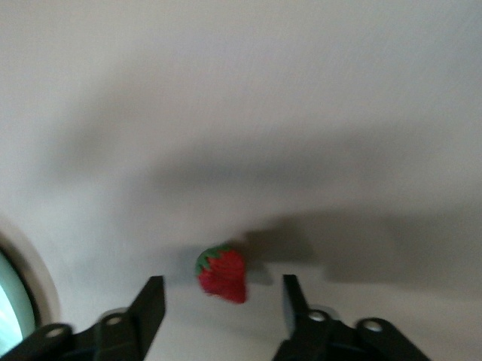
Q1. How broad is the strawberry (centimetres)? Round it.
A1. 3

